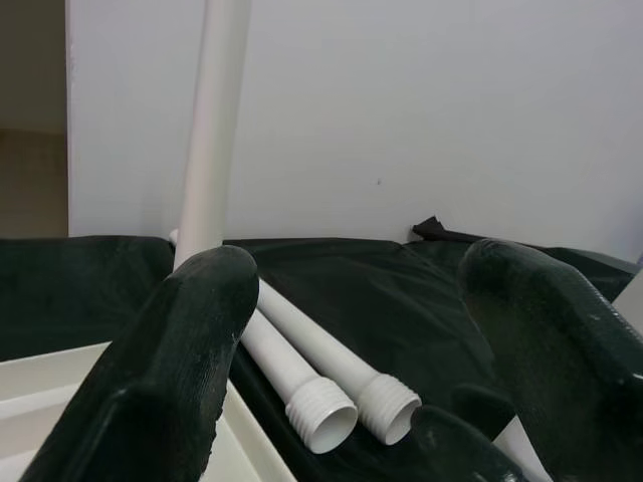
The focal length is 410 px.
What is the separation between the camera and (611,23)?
2.734ft

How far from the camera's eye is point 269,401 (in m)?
0.344

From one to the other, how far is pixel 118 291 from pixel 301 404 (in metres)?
0.275

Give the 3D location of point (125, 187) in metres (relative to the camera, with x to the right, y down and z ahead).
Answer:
(-0.262, -0.067, 0.519)

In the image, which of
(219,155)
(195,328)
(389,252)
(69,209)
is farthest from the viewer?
(389,252)

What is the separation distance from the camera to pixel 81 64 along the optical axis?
0.457 m

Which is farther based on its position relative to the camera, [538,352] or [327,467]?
[327,467]

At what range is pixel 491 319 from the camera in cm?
8.7

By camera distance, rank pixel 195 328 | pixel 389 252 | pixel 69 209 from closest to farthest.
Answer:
pixel 195 328 → pixel 69 209 → pixel 389 252

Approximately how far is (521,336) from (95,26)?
53.8 centimetres

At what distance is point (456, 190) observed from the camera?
853mm

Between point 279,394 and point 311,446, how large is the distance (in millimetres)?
53

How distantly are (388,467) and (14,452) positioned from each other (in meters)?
0.254

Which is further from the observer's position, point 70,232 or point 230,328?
point 70,232

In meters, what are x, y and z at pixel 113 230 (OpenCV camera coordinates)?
(-0.287, -0.012, 0.537)

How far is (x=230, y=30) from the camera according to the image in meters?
0.262

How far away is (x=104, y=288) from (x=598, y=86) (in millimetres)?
1011

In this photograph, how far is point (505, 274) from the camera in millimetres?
83

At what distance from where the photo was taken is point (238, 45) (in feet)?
0.886

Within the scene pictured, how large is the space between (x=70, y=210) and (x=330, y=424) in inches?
16.41

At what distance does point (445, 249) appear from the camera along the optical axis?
837 mm

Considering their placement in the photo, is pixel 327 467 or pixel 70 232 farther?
pixel 70 232

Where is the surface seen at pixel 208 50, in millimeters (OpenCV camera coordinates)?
(-79, -124, 266)
